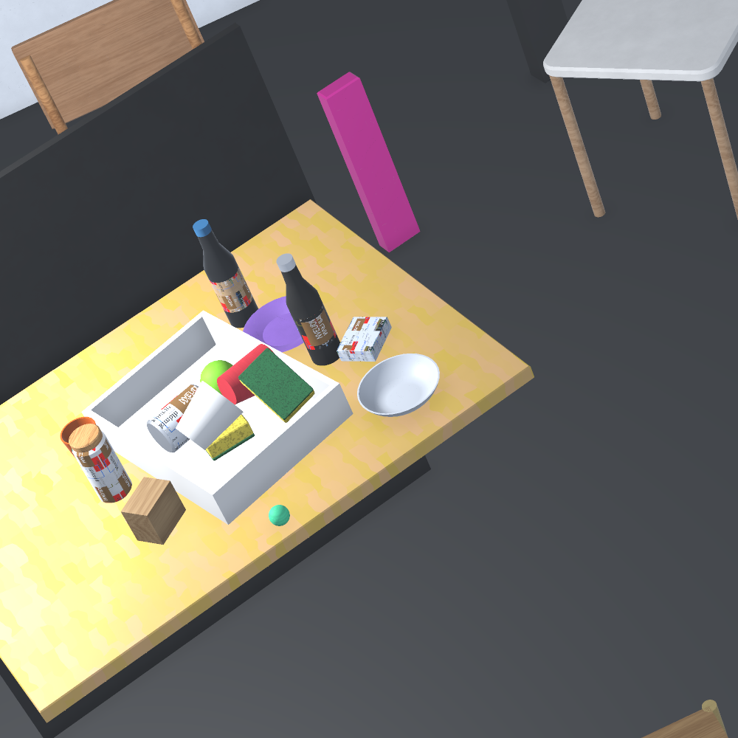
How far is the block near (x=153, y=511) to the bowl near (x=398, y=384) in m? Answer in a sentence.
The segment joining the block near (x=153, y=511) and the bowl near (x=398, y=384) has a length of 0.5 metres.
Tell me the distance from the viewpoint to the bowl near (x=398, y=384). (in m) Answer in a sentence.
The estimated depth of the bowl near (x=398, y=384) from the camera is 3.7 metres.
Compute the norm of the vector from the cup near (x=207, y=416) to point (x=91, y=646). (in m) Answer in a sentence.
Going straight from the cup near (x=207, y=416) to point (x=91, y=646) covers 0.4 metres.
Point (x=498, y=314) or the ball near (x=279, y=515): which one is nearer the camera? Answer in a sentence.
In the comparison between point (x=498, y=314) and the ball near (x=279, y=515), the closer to the camera is the ball near (x=279, y=515).
Could you figure out which of the block near (x=153, y=511) and point (x=442, y=181) is farther away? Answer in a sentence.
In terms of distance to the camera, between the block near (x=153, y=511) and point (x=442, y=181) the larger belongs to point (x=442, y=181).
how about the cup near (x=207, y=416), is it farther than 3 metres from the camera
(Y/N)
Y
depth of point (x=238, y=505)
(in m) Answer in a sentence.
From where the picture was taken, point (x=238, y=505) is about 3.6 metres away.
Which lies at the greater depth: point (x=91, y=646) or point (x=241, y=268)? Answer in a sentence.
Depth comparison of point (x=91, y=646) and point (x=241, y=268): the farther is point (x=241, y=268).
